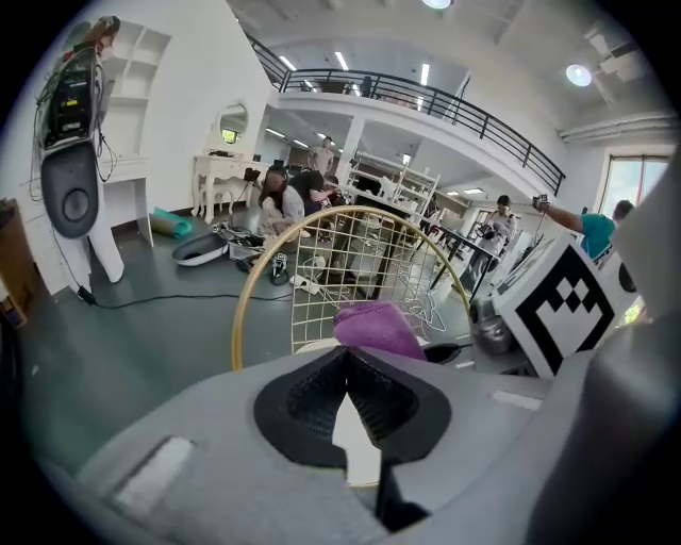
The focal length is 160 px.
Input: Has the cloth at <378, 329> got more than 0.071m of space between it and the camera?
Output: Yes.
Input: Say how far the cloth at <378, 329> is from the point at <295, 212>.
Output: 1.48m.
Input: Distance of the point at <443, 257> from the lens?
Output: 0.39m.
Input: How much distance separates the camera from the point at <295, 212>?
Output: 1.42m.
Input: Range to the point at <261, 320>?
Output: 0.80m.
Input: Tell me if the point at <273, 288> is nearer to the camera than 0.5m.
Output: No.
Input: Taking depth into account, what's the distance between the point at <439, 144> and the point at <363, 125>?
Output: 1.71m.
